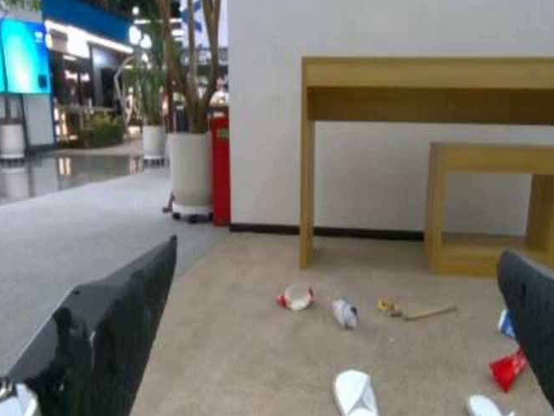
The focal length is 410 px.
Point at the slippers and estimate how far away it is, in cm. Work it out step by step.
Location: (357, 405)
Edges: (340, 412), (376, 402)
Apparent span = sqrt((376 - 340)**2 + (412 - 402)**2) = 37 px
True span ~ 9.4 cm
Distance = focal length * true span / apparent span = 410 * 9.4 / 37 = 104.2 cm
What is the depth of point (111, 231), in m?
2.57
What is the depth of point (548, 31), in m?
2.20
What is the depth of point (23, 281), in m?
1.78
